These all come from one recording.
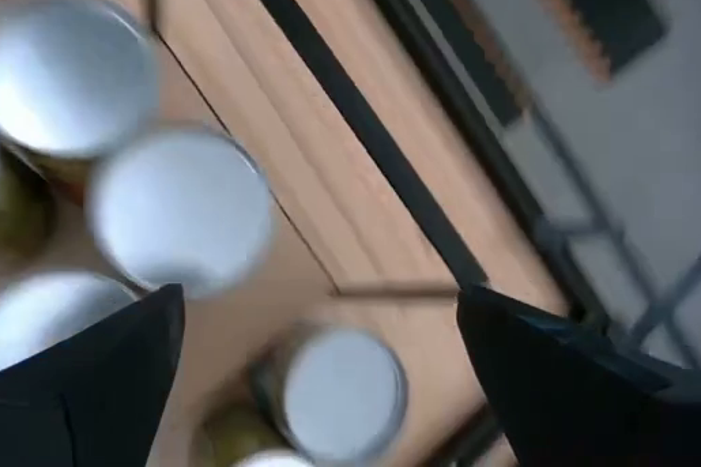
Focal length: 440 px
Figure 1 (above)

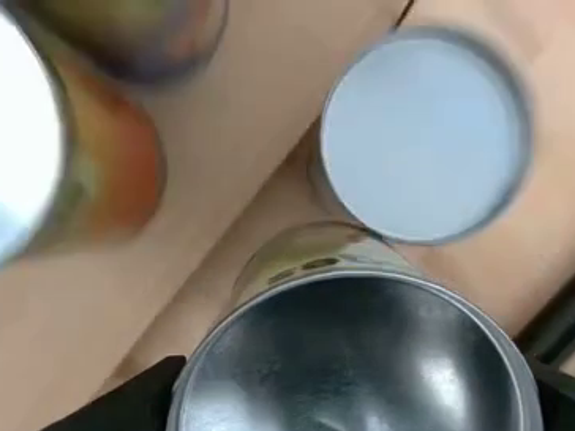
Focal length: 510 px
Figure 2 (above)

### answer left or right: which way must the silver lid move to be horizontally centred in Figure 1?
right

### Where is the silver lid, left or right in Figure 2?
right

